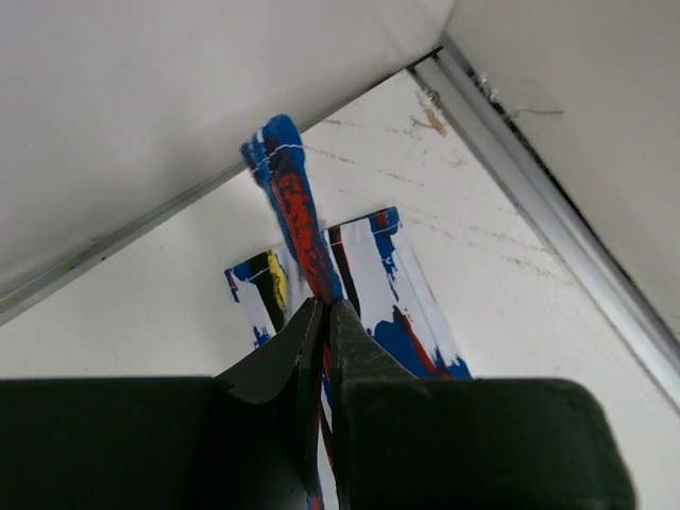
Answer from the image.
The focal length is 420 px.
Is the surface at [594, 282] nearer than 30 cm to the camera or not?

No.

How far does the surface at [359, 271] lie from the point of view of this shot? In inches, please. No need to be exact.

~14 in.

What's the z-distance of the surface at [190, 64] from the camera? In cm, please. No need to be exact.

~23 cm.

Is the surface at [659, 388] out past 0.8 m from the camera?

No.

